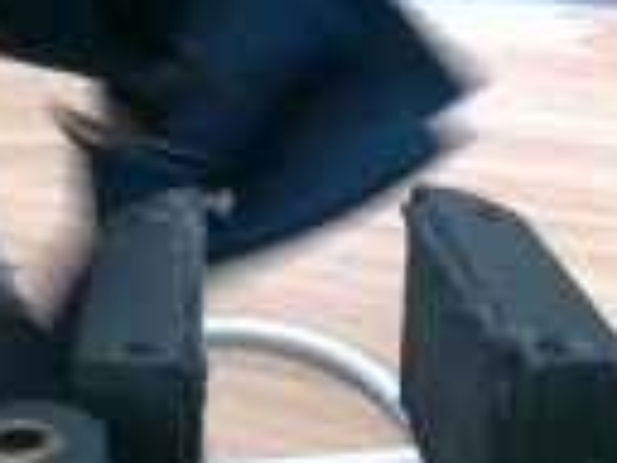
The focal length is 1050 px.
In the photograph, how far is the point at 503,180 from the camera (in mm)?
316

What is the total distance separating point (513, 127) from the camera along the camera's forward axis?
0.335 meters

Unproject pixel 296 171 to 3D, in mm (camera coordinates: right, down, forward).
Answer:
(-2, -7, 114)

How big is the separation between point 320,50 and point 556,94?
0.806 ft

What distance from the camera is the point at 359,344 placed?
270 millimetres

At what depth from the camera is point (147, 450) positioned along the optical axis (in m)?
0.073

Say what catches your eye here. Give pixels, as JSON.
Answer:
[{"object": "tie", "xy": [267, 60]}]

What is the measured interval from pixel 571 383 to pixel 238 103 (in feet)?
0.182

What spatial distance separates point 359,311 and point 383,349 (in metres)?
0.016

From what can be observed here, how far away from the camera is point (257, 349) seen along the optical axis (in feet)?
0.893

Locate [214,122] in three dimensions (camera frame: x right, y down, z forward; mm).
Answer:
(-11, -12, 117)

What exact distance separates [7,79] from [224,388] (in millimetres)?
203

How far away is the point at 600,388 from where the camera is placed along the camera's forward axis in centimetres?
7.4

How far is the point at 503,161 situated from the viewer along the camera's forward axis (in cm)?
32.2

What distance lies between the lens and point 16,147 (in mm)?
371
